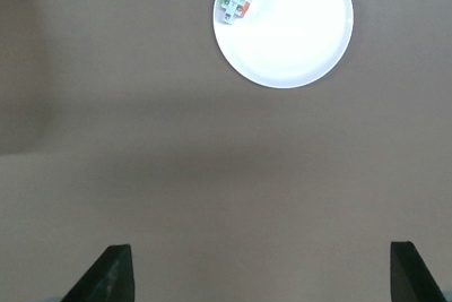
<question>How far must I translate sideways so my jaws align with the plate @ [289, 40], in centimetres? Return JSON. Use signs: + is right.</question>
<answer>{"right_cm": 1.4}</answer>
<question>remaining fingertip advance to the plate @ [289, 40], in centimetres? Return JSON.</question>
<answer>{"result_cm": 44.0}</answer>
